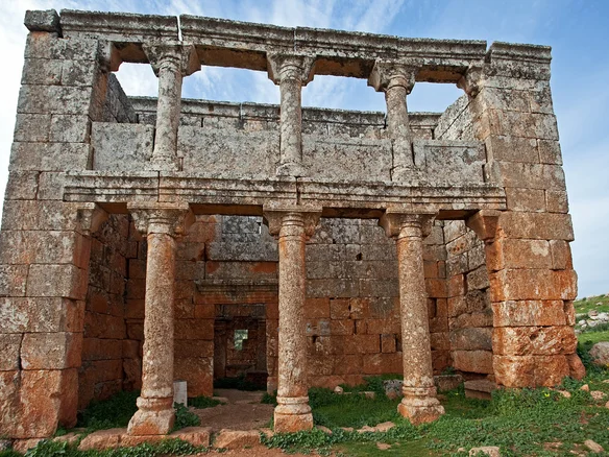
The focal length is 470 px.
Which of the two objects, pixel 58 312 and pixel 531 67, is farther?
pixel 531 67

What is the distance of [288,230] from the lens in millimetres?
7413

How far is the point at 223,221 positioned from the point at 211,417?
439 centimetres

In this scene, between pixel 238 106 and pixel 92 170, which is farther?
pixel 238 106

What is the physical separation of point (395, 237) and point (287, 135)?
2.48m

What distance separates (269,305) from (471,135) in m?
5.70

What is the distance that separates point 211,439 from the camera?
659 cm

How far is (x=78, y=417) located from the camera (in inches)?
284

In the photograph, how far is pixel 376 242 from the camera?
11.5 m

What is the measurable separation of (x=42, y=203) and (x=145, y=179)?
1.53 metres

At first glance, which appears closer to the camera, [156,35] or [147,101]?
[156,35]

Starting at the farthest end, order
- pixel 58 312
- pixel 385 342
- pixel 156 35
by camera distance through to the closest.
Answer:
1. pixel 385 342
2. pixel 156 35
3. pixel 58 312

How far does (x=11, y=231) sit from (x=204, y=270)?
14.9 ft

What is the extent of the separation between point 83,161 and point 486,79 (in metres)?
7.04

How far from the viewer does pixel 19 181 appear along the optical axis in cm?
708

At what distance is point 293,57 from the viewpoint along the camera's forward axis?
26.6ft

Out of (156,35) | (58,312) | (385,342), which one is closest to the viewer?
(58,312)

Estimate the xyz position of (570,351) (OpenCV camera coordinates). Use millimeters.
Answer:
(4386, 2018, 7809)

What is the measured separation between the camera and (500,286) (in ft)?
26.0

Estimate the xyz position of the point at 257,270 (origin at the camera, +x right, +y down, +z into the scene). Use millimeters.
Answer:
(-1109, 986, 11034)

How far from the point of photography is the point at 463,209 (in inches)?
314

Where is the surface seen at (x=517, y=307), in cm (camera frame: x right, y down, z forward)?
(346, 128, 769)

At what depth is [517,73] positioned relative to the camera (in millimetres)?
8792
